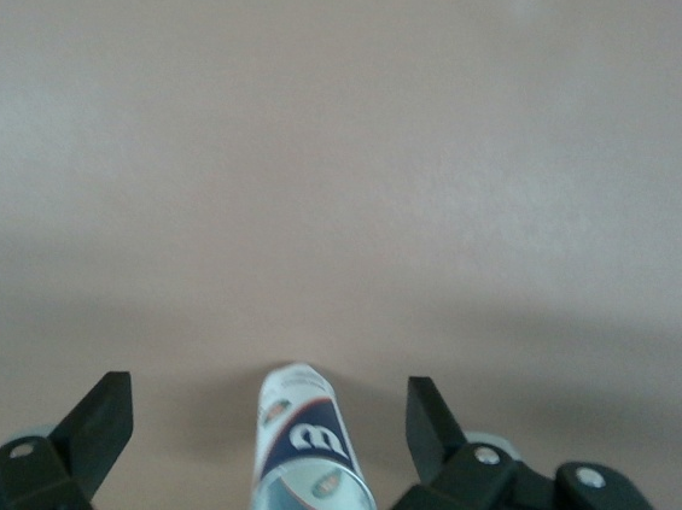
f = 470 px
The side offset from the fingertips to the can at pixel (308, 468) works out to 1.5 centimeters to the right.
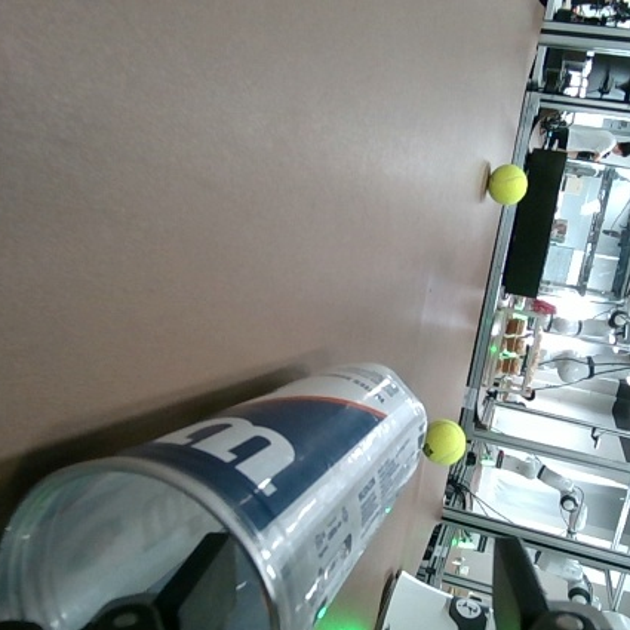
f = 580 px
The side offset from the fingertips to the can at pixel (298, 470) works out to 1.9 centimeters to the left.
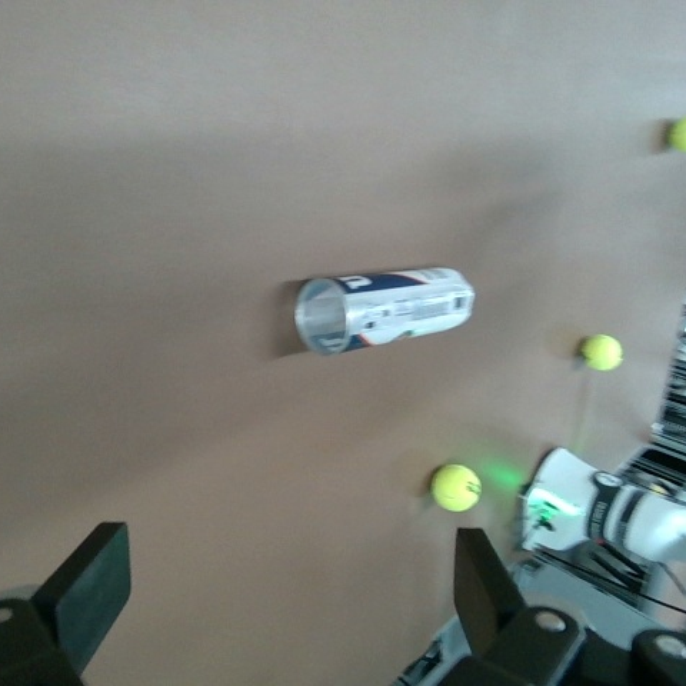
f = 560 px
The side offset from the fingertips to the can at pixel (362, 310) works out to 4.3 centimeters to the right.
